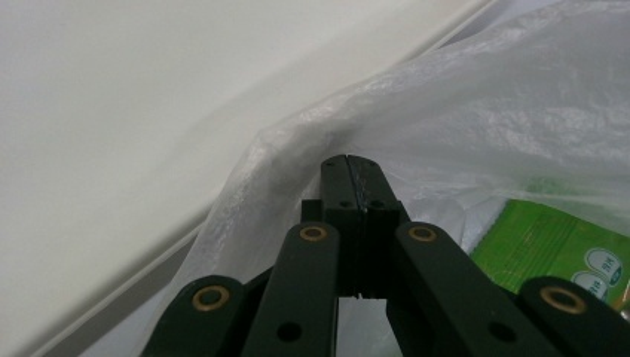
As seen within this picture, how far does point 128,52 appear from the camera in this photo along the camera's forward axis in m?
0.104

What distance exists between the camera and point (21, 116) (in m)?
0.094

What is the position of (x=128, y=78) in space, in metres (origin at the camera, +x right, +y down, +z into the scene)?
(-0.060, -0.032, 0.102)

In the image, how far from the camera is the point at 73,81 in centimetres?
9.9

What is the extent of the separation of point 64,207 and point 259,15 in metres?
0.089

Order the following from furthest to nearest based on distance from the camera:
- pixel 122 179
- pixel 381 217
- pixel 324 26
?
1. pixel 324 26
2. pixel 122 179
3. pixel 381 217

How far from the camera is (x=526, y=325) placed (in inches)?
1.88

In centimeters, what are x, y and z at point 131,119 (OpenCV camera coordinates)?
(-5.8, -1.8, 10.1)

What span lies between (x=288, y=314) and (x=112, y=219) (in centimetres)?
7.5

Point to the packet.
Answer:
(549, 238)

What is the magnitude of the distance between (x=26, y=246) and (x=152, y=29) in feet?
0.250

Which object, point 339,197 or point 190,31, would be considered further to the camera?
point 190,31

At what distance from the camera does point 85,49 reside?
10.1 centimetres

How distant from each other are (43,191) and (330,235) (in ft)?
0.280

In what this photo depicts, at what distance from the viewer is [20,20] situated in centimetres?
9.8

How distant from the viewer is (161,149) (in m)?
0.102

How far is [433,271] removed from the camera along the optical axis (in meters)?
0.060

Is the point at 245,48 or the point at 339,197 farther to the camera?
the point at 245,48
